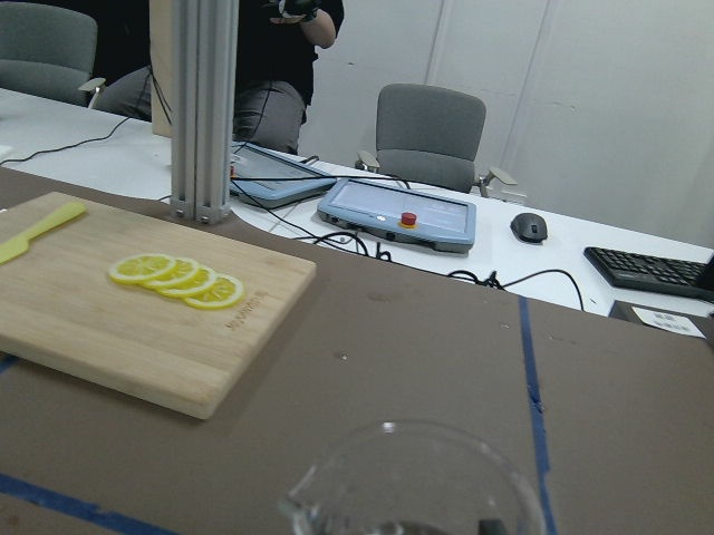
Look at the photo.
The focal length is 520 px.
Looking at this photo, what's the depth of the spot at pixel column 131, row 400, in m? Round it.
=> approx. 0.36 m
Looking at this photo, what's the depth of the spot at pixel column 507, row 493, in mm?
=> approx. 334 mm
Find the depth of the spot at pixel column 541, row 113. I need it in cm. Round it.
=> approx. 230 cm
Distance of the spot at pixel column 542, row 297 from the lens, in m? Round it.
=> approx. 0.84 m
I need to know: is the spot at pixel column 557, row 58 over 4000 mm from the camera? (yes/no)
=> no
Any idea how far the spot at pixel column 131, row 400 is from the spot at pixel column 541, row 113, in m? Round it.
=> approx. 2.31 m
